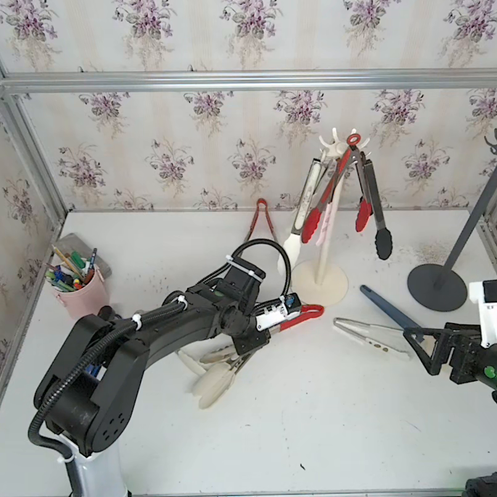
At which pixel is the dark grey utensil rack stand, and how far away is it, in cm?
(427, 283), 110.4 cm
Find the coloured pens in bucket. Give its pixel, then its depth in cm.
(71, 271), 97.8 cm
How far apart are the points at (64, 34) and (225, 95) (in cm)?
34.8
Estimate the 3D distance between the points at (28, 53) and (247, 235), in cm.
62.6
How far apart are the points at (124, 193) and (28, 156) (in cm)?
24.6
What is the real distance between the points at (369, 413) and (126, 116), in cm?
84.6
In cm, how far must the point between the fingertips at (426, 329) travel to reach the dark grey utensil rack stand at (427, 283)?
43.0
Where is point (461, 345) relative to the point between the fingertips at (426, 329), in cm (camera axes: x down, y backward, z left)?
0.3, 10.2, -1.0
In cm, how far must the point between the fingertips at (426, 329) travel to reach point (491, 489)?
24.9
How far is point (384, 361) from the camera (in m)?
0.957
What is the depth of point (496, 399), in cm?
60.2
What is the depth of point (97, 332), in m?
0.505
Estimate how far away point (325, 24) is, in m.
0.920
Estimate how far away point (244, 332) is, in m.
0.806
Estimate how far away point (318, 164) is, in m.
0.763
